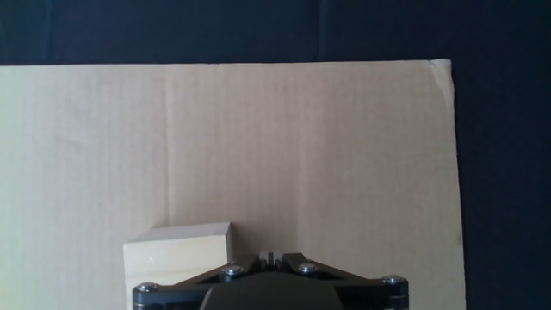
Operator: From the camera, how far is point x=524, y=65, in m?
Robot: Looks like 0.324 m.
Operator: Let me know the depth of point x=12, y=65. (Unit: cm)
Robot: 29.1 cm, roughly.
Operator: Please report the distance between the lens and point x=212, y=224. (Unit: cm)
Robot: Its depth is about 28.7 cm.
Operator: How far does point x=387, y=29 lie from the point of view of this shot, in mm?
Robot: 316 mm or so.
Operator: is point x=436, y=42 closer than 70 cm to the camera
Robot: Yep
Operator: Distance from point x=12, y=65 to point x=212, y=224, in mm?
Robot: Somewhere around 191 mm.
